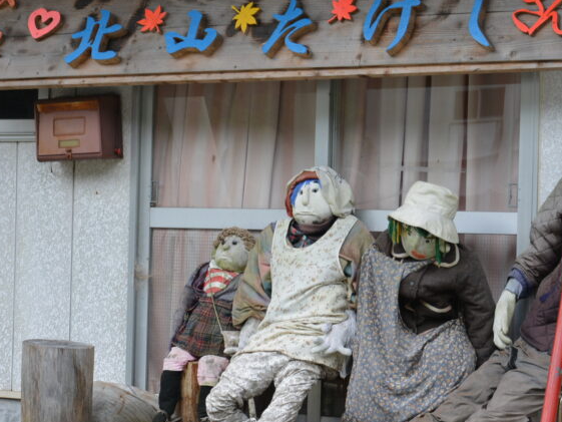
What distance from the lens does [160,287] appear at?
7639mm

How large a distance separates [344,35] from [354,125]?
66 centimetres

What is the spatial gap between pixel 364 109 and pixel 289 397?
156cm

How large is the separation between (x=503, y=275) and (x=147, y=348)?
207 centimetres

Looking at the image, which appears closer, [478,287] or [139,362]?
[478,287]

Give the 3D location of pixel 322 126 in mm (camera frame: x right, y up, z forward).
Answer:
(210, 430, 7211)

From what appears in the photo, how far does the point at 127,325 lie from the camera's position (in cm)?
765

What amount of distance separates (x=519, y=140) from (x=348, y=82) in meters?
0.99

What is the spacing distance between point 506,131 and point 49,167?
2624mm

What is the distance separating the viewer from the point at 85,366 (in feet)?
22.8

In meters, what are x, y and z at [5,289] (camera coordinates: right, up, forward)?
(-1.55, -0.44, 8.02)

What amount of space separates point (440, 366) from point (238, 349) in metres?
1.09

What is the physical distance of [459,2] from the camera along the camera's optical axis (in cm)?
647

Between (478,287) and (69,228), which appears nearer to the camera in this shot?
(478,287)

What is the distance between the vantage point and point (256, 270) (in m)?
6.99

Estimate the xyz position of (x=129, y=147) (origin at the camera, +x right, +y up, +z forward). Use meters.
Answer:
(-0.82, 0.34, 7.66)

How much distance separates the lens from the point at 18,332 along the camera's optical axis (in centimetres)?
797

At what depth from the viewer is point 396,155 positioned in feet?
23.2

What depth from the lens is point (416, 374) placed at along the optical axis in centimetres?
639

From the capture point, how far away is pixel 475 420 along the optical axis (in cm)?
606
